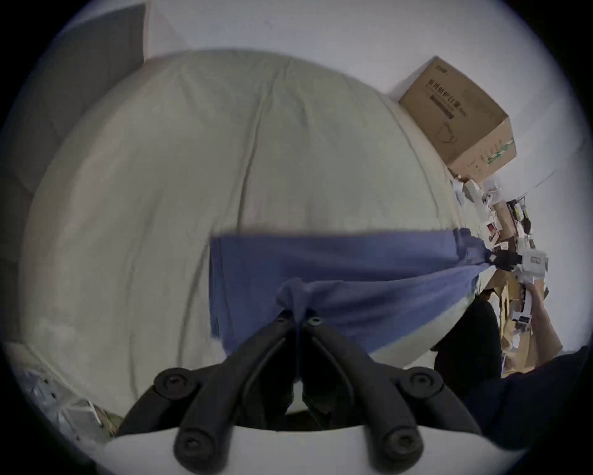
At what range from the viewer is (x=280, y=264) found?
0.189 meters

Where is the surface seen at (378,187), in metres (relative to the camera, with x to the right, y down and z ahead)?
(0.156, -0.096, 0.302)

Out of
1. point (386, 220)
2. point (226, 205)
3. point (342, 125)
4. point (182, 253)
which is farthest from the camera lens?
point (342, 125)

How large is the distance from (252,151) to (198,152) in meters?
0.081

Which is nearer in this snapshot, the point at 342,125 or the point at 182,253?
the point at 182,253

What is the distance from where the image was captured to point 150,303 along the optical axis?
129 millimetres

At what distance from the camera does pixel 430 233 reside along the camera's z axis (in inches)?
12.60

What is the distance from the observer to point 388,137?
1.402ft

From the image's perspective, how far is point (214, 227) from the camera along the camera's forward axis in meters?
0.180

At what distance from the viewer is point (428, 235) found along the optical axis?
31.1 centimetres

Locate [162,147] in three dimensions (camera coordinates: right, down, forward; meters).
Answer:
(-0.203, -0.137, 0.191)

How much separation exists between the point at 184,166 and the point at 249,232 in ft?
0.439

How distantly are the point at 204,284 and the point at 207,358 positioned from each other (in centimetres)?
7.5

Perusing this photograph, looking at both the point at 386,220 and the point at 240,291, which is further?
the point at 386,220

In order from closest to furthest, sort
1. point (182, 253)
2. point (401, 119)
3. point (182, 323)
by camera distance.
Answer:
point (182, 323) → point (182, 253) → point (401, 119)

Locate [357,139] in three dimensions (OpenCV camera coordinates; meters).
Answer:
(0.140, -0.228, 0.348)

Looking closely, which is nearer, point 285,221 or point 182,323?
point 182,323

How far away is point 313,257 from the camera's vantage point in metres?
0.205

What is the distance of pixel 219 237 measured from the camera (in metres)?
0.178

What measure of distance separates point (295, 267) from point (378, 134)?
44.9cm

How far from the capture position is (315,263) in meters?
0.203

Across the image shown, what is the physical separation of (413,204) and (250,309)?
37.7cm

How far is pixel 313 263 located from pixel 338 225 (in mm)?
69
